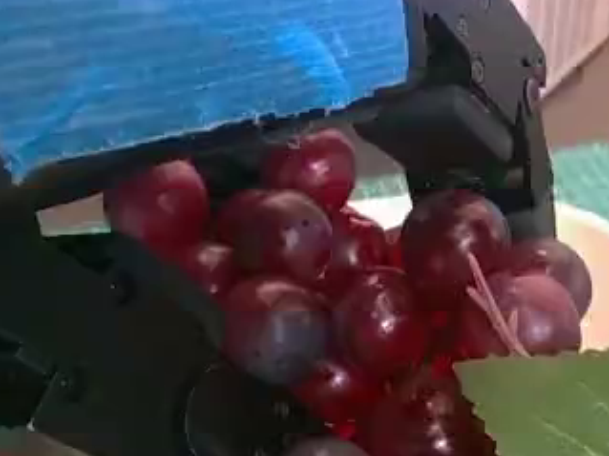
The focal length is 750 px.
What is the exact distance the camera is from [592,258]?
27.8cm

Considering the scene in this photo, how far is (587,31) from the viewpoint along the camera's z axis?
6.941 ft

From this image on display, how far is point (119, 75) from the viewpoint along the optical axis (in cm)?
6.2

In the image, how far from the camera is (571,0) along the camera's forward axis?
194.4 centimetres

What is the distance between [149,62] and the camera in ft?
0.206

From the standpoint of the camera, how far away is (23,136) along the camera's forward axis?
5.8 centimetres

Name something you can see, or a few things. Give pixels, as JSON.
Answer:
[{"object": "grapes", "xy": [365, 365]}]

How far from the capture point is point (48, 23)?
58 millimetres
